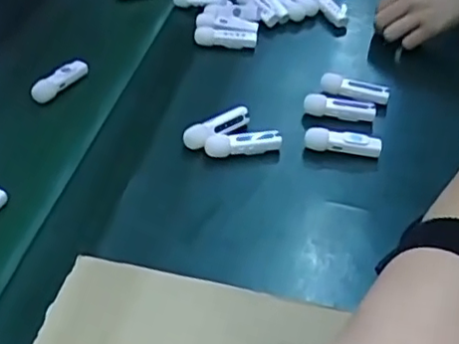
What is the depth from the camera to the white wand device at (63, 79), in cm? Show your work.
Edge pixels: (32, 99), (84, 61)
Physical span across the view ≈ 6.3 cm
Apparent span = √((84 - 32)² + (99 - 61)²) = 64 px
Focal length ≈ 640 px
Depth = focal length × physical span / apparent span = 640 × 6.3 / 64 = 63.0 cm
